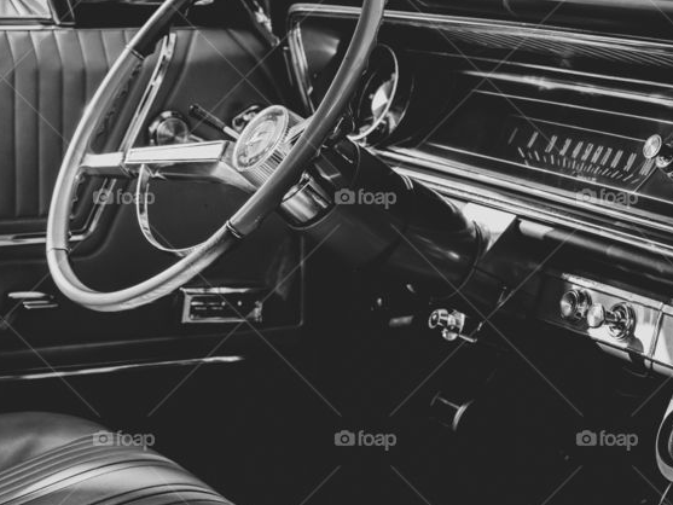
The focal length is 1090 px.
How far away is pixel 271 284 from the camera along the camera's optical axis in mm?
2222

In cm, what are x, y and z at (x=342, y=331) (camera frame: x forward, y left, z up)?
(214, -1, -16)

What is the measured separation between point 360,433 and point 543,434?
0.46 metres

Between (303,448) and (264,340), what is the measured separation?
0.23 metres

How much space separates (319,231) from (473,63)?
0.48 m

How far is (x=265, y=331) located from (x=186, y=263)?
1.00 metres

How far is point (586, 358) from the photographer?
5.25ft

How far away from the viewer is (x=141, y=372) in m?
2.14

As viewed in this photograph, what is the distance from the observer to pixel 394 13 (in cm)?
169

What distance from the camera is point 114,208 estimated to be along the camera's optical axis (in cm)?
211

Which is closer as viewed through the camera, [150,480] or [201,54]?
[150,480]

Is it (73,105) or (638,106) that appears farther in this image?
(73,105)

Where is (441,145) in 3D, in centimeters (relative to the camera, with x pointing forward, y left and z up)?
(181, -18, 18)

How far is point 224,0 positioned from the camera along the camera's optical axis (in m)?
2.24

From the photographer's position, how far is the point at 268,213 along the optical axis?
3.98ft

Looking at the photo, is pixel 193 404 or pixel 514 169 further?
pixel 193 404

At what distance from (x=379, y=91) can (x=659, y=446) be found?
30.8 inches

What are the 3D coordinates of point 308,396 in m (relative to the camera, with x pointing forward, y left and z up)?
(2.20, 0.06, -0.29)

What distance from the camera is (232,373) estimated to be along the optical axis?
220 centimetres

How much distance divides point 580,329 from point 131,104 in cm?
105

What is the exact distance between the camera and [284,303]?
2.23 meters

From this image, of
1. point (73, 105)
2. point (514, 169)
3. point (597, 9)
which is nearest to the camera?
point (597, 9)

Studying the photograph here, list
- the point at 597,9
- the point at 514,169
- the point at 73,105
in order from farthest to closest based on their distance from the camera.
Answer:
the point at 73,105 > the point at 514,169 > the point at 597,9
